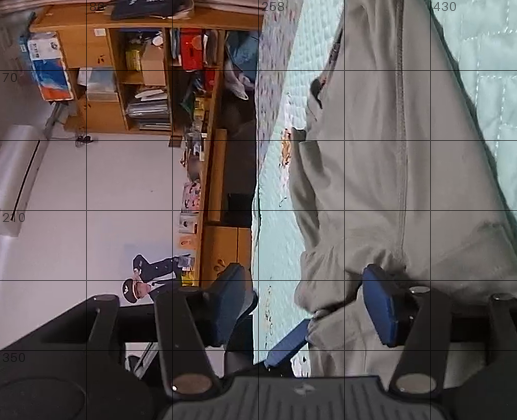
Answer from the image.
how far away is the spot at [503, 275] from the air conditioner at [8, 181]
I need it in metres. around 2.80 m
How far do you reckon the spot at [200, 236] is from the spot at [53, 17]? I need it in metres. around 1.67 m
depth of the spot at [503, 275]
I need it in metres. around 0.09 m
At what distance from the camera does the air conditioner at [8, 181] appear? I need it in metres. around 2.23 m
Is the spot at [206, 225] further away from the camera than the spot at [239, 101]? no
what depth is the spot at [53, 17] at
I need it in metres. around 1.92 m
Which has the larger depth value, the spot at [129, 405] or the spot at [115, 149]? the spot at [115, 149]
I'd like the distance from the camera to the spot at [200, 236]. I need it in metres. around 1.72 m
